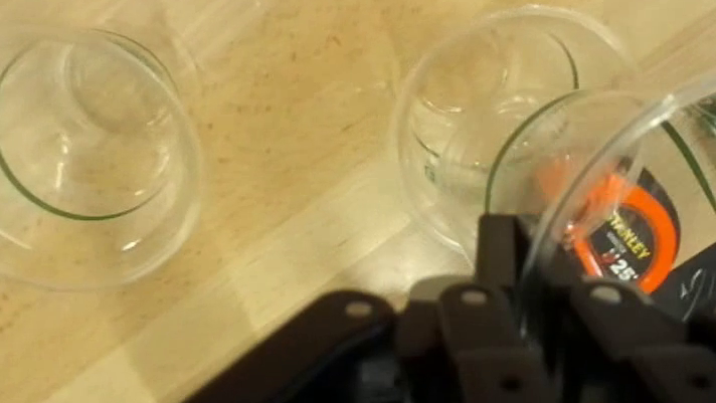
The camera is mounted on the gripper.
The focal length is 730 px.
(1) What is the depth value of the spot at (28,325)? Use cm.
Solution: Approximately 40.2 cm.
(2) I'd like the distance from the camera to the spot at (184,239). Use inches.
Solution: The depth is 15.2 in.
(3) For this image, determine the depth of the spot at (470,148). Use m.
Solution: Roughly 0.374 m from the viewpoint.
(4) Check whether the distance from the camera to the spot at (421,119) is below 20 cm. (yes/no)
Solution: No.
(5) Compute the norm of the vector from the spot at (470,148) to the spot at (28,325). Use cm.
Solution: About 25.3 cm, straight-line.
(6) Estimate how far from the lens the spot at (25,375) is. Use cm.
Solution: It's about 41.5 cm away.
